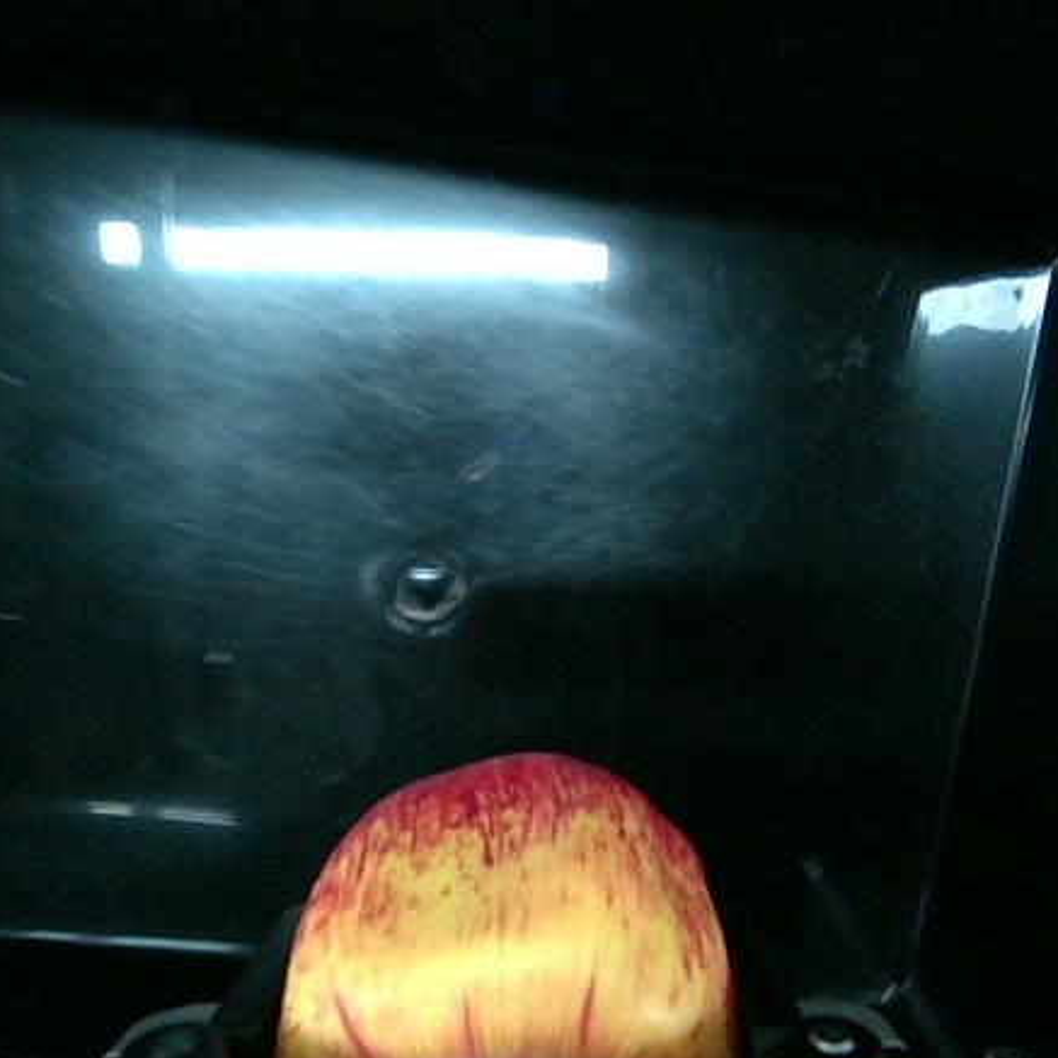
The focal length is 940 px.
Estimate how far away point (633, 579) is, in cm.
24.5
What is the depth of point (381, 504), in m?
0.238
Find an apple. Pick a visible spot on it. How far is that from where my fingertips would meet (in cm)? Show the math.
Where the fingertips would meet: pixel (520, 946), depth ≈ 16.4 cm
Apple: pixel (509, 993), depth ≈ 11.4 cm
Ahead = object depth - fingertip depth = 11.4 - 16.4 = -5.0 cm
Right of the fingertips ≈ 0.2 cm
Down from the fingertips ≈ -1.3 cm
Total distance = √(ahead² + right² + down²) = √((-5.0)² + 0.2² + (-1.3)²) = 5.2 cm
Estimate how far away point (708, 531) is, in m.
0.244
